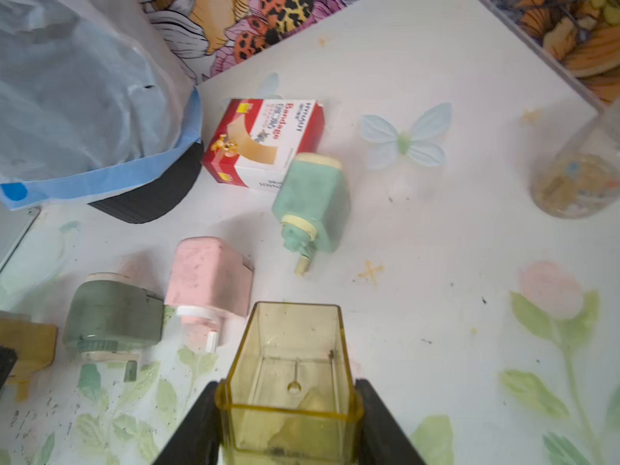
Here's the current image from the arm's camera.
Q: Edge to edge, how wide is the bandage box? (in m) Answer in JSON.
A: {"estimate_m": 0.136}
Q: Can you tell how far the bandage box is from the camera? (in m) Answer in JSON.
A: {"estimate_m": 0.321}
